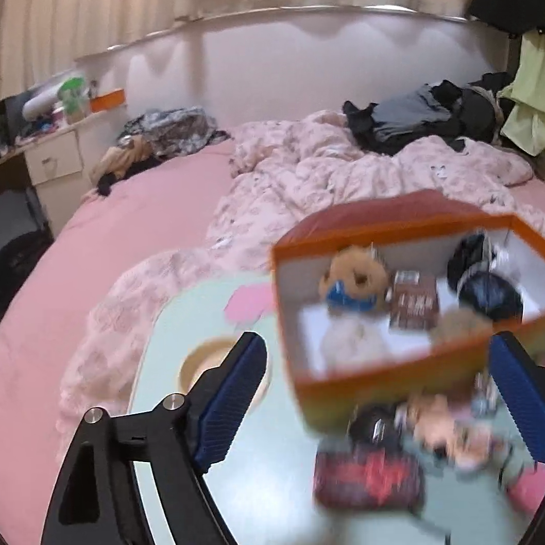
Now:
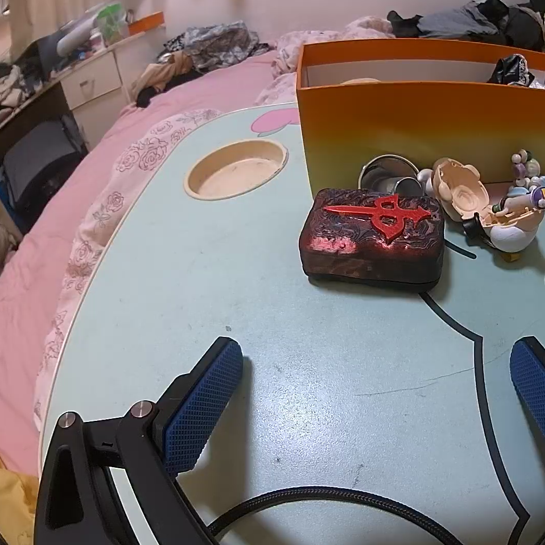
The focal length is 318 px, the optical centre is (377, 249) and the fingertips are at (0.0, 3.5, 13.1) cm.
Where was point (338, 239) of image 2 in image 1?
[341, 496]
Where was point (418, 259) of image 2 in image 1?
[402, 503]
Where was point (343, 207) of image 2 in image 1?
[341, 469]
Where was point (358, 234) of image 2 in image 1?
[355, 491]
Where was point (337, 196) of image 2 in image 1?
[335, 458]
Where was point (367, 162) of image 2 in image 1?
[351, 415]
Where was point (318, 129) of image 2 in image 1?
[311, 401]
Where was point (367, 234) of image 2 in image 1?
[362, 491]
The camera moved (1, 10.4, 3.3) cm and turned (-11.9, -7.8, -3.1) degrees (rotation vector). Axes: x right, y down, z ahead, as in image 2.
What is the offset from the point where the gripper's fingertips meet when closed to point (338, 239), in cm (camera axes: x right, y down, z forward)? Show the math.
Match in image 1: (341, 496)
Lens distortion: too large to triangulate
Estimated depth ≈ 12.2 cm
Right of the camera = (x - centre x) × depth / focal length = (338 - 377) × 12.2 / 318 = -1.5 cm
Down from the camera = (y - centre y) × depth / focal length = (239 - 249) × 12.2 / 318 = -0.4 cm
From the fingertips = (right, down, depth) - fingertips = (-1.5, -0.4, 12.2) - (0.0, 3.5, 13.1) = (-1.5, -3.9, -0.9) cm
Between the fingers? no
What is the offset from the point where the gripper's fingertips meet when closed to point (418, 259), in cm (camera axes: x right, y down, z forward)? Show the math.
Match in image 1: (402, 503)
Lens distortion: too large to triangulate
Estimated depth ≈ 12.0 cm
Right of the camera = (x - centre x) × depth / focal length = (418 - 377) × 12.0 / 318 = 1.5 cm
Down from the camera = (y - centre y) × depth / focal length = (259 - 249) × 12.0 / 318 = 0.4 cm
From the fingertips = (right, down, depth) - fingertips = (1.5, 0.4, 12.0) - (0.0, 3.5, 13.1) = (1.5, -3.1, -1.1) cm
Between the fingers? no
